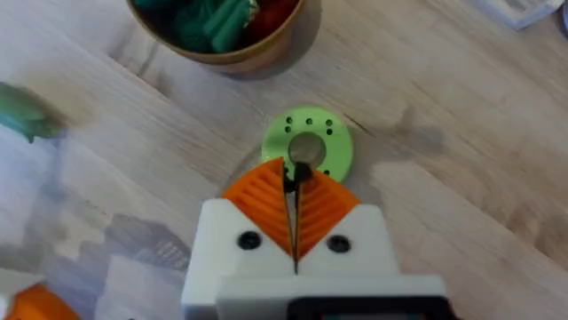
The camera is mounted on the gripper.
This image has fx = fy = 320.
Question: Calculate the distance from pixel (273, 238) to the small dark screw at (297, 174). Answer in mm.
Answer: Around 48 mm

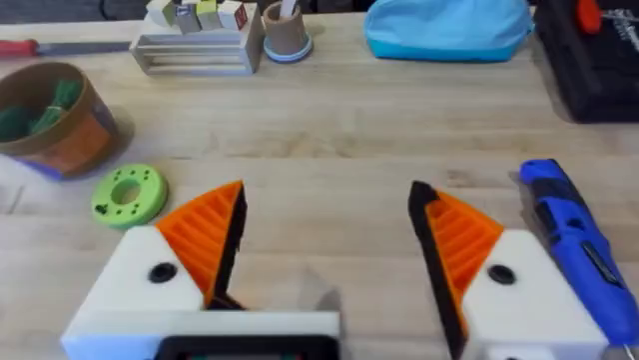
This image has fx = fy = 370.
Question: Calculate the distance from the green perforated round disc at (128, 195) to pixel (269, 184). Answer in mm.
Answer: Around 183 mm

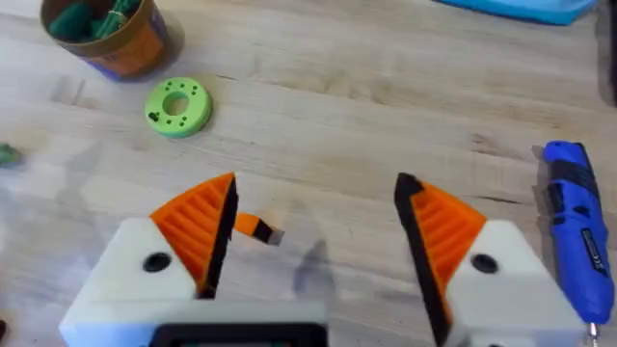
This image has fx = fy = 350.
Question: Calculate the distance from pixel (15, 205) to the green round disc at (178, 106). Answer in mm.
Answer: Around 252 mm

